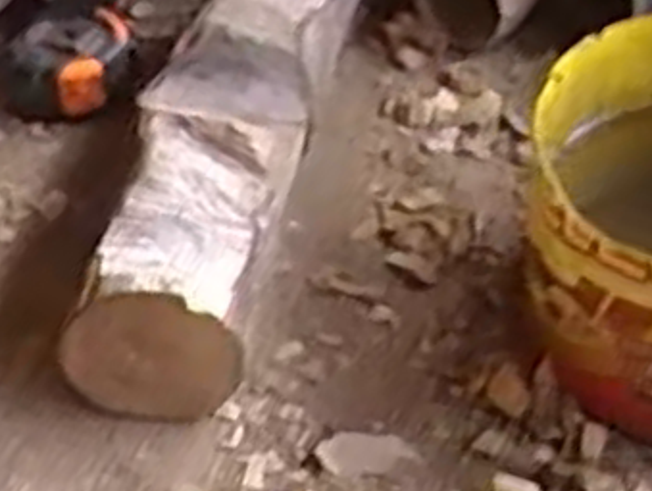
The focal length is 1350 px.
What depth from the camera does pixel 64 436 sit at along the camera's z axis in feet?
1.704

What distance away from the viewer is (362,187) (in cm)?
61.0

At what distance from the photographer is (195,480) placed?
496 millimetres

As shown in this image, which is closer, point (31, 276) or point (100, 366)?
point (100, 366)

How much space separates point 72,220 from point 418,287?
0.158 meters

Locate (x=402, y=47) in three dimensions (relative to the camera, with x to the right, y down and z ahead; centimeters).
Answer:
(3.9, -10.0, 68.1)

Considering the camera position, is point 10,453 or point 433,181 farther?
point 433,181

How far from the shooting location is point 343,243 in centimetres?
58.1

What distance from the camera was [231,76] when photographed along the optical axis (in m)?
0.588

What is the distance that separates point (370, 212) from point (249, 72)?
8.1 centimetres

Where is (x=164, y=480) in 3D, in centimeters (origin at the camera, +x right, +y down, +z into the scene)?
(-5.8, 8.4, 49.7)

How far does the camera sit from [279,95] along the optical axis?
58.4 centimetres

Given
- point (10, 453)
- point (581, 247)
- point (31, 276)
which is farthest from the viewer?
point (31, 276)

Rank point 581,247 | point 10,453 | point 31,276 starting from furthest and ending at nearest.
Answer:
1. point 31,276
2. point 10,453
3. point 581,247

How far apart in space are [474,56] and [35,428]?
0.930 feet

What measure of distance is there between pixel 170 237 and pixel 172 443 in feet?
0.249

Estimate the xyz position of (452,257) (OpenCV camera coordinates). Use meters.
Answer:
(0.054, 0.005, 0.573)

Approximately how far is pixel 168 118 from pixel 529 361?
0.175 m

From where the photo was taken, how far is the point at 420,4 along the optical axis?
2.188ft

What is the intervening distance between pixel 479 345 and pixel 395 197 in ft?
0.313

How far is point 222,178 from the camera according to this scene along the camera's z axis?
528 mm

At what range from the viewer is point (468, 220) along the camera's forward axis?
58.1 cm

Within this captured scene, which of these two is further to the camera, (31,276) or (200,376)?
(31,276)
